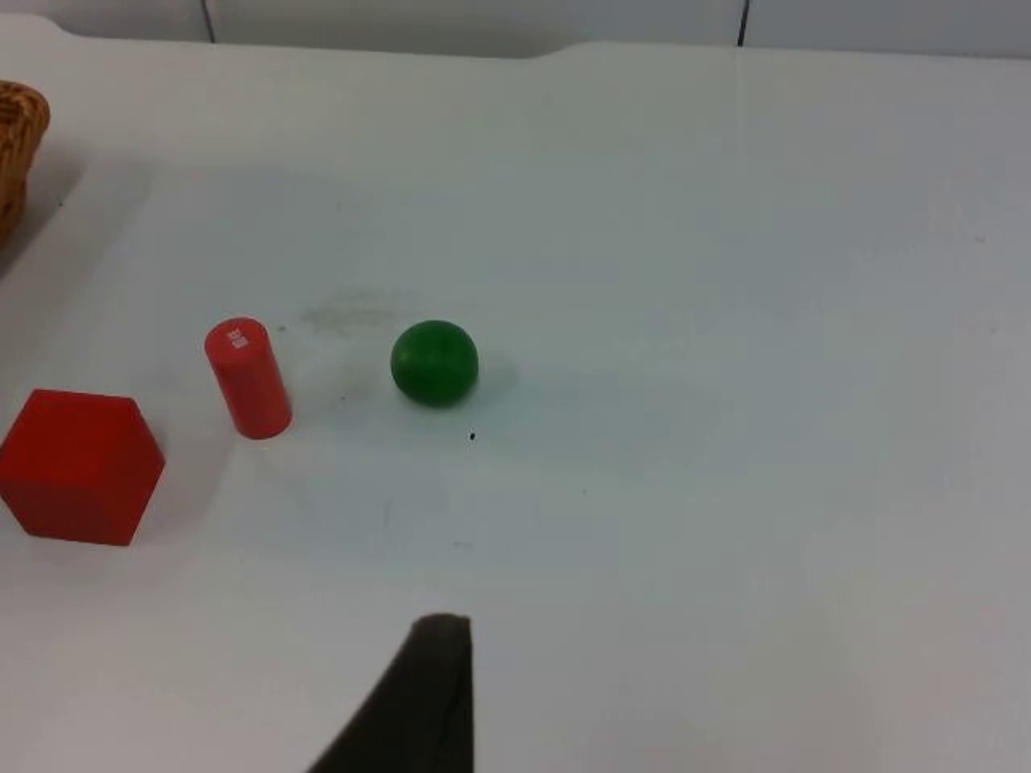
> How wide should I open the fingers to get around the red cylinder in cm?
about 2.8 centimetres
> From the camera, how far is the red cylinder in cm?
about 46.1 centimetres
